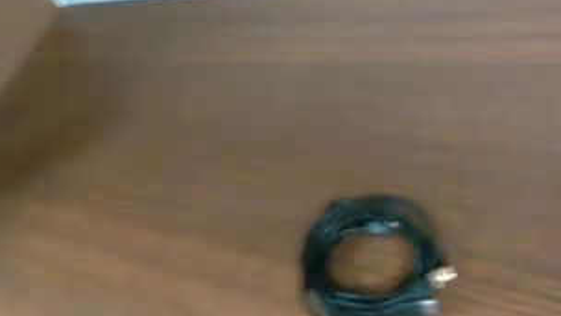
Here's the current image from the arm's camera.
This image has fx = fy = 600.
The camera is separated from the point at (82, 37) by 1065 millimetres.
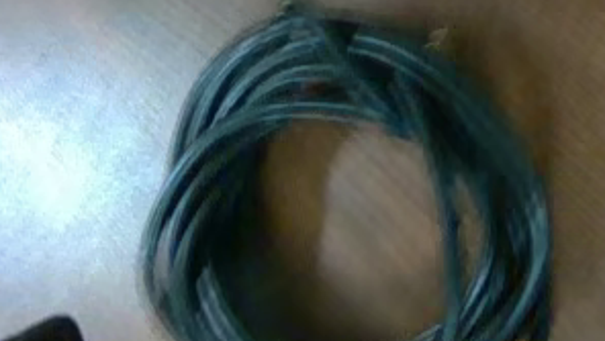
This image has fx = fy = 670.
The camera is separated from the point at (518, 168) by 182 millimetres.
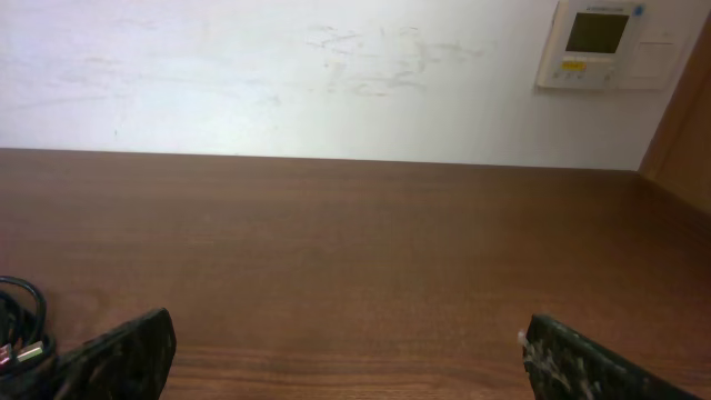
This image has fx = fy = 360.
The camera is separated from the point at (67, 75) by 543 millimetres.
